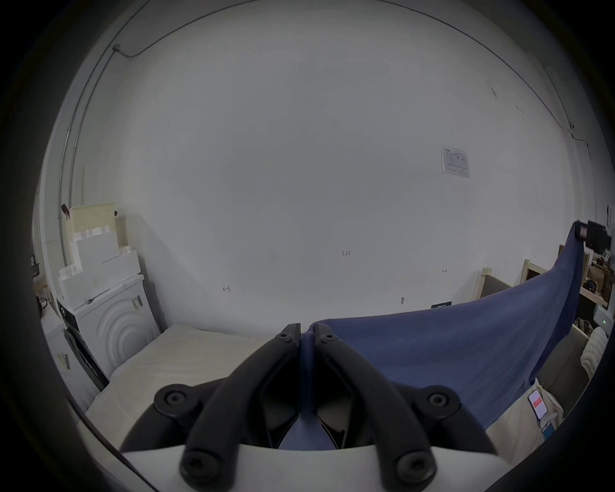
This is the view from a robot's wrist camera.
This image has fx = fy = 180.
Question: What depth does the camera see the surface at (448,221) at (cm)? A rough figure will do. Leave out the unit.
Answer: 81

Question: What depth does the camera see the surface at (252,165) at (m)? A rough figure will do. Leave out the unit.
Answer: 0.79

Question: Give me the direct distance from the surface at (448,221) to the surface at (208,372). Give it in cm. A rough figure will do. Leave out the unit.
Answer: 142

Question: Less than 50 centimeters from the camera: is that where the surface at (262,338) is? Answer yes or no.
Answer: no

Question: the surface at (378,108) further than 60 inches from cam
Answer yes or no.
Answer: no

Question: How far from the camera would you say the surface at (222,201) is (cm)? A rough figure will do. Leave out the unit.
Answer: 84

